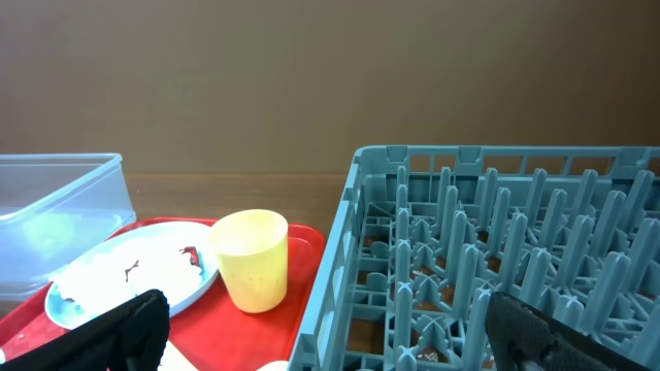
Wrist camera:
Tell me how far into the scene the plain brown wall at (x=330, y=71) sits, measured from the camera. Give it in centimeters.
around 56.6 centimeters
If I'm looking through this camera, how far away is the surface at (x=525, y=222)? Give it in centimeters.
around 30.4 centimeters
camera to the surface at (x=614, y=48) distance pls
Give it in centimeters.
around 49.4 centimeters
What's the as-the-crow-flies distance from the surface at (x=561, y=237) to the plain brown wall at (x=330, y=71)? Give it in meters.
around 0.409 meters
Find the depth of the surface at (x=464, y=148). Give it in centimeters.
around 44.9 centimeters
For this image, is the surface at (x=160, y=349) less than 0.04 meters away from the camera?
no
